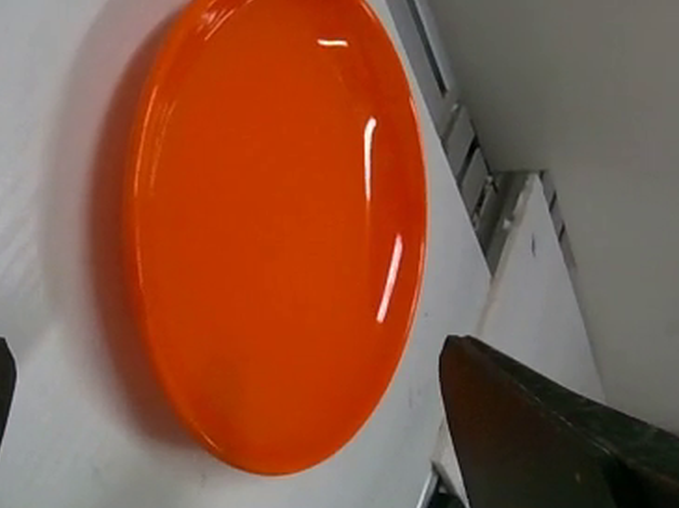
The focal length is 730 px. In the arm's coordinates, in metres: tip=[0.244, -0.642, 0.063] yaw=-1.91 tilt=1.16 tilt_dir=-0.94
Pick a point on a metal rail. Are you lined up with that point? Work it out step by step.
Metal rail: pixel (469, 168)
Going straight down, the gripper lands at: (131, 341)
Gap right in the image: about 0.282 m
Gap up in the image: about 0.064 m
Image right, in the arm's axes = (cos(yaw), sin(yaw)) = (cos(-1.91), sin(-1.91)) = (-0.333, -0.943)
Image up, in the arm's axes = (-sin(yaw), cos(yaw)) = (0.943, -0.333)
Move = gap right * image right + gap up * image up = 0.282 * (-0.333, -0.943) + 0.064 * (0.943, -0.333) = (-0.034, -0.287) m
New position = tip + move = (0.244, -0.642) + (-0.034, -0.287) = (0.210, -0.929) m
Distance to move = sqrt((-0.034)^2 + (-0.287)^2) = 0.289 m
Lined up (within 0.02 m)? 0.289 >= 0.02, so no
